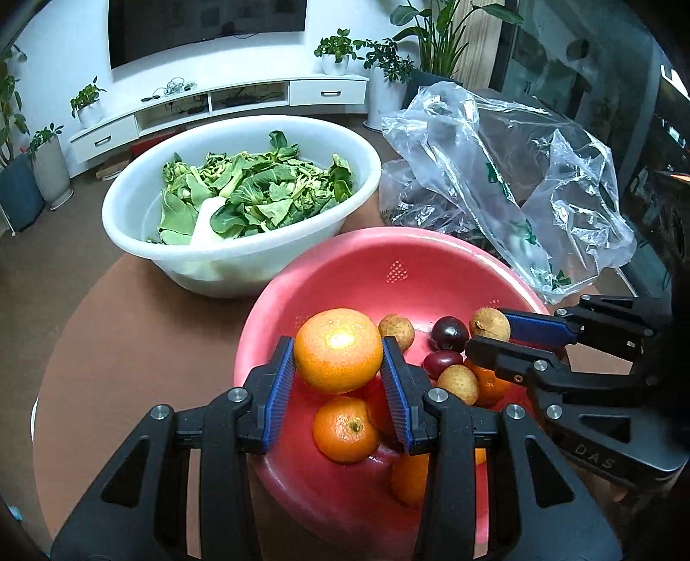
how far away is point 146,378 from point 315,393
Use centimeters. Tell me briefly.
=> The Euclidean distance from point 315,393 to point 146,378 measures 12.6cm.
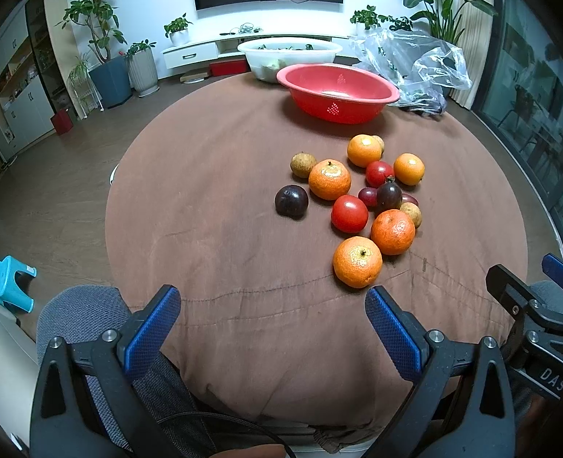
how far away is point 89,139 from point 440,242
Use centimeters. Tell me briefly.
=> The Euclidean distance from point 440,242 to point 89,139 measures 231.9cm.
